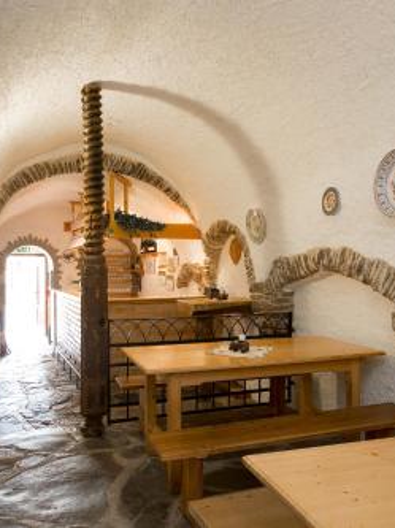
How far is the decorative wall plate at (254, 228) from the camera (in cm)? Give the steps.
Opposite edges: (256, 208), (256, 243)
Actual size ≈ 38.8 cm
Apparent size = 243 - 208 = 35 px
Focal length ≈ 470 px
Depth = focal length * actual size / apparent size = 470 * 38.8 / 35 = 521.0 cm
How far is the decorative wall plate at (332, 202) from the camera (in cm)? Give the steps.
Opposite edges: (331, 186), (331, 215)
Actual size ≈ 24.6 cm
Apparent size = 215 - 186 = 29 px
Depth = focal length * actual size / apparent size = 470 * 24.6 / 29 = 398.7 cm
